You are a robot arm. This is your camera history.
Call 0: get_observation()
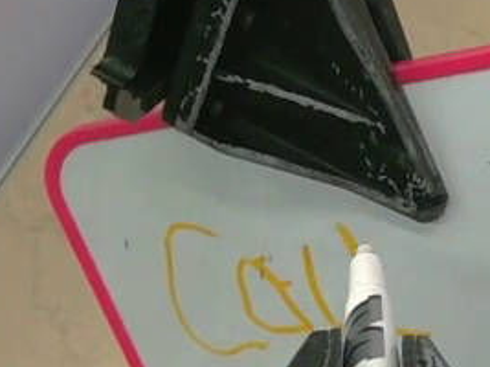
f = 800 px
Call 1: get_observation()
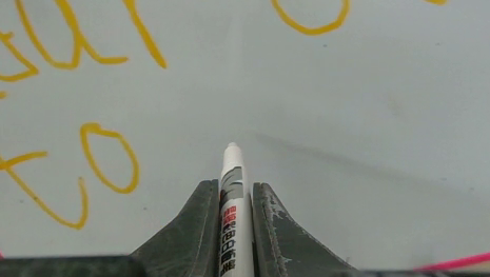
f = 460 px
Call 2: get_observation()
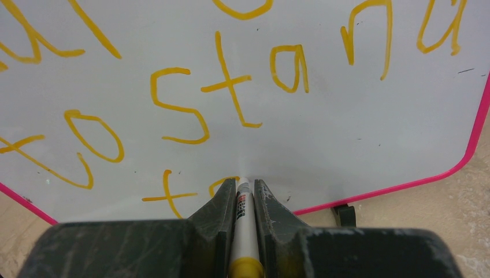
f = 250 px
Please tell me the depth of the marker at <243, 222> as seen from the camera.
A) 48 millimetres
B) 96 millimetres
B
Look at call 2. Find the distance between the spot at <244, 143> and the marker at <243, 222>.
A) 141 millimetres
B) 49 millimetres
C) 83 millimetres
C
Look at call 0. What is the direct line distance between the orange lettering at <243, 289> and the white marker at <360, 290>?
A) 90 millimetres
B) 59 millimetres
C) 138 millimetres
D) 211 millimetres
C
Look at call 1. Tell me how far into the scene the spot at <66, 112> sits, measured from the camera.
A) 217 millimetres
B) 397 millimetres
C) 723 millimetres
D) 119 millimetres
A
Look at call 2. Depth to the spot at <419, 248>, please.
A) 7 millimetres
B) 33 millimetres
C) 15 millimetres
B
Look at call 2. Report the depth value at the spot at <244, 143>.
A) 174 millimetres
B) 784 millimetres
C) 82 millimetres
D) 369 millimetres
A
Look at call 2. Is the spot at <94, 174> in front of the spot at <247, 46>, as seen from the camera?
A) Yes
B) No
B
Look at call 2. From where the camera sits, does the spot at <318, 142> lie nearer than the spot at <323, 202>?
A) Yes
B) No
A
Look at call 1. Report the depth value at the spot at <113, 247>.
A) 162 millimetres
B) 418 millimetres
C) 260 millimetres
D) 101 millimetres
C
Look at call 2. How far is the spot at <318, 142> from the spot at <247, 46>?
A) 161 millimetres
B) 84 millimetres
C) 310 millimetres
B
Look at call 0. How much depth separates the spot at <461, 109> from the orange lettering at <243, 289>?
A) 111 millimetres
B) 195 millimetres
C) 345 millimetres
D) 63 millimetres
D
